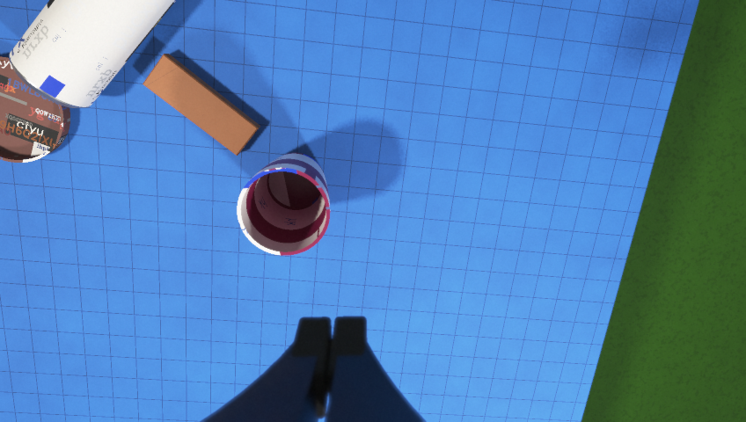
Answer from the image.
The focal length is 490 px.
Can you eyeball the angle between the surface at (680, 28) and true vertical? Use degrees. 90
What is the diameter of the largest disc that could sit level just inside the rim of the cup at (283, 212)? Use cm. 5.3
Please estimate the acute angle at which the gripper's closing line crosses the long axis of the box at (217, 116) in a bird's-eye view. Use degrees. 41
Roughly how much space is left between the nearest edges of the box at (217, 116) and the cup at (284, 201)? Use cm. 2.2
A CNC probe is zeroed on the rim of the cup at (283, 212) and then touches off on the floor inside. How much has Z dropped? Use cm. 7.9
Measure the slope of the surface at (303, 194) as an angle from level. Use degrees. 0
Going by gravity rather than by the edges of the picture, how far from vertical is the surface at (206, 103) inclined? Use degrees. 90
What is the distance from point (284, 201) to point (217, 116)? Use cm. 8.1
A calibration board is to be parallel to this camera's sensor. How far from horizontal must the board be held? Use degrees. 18
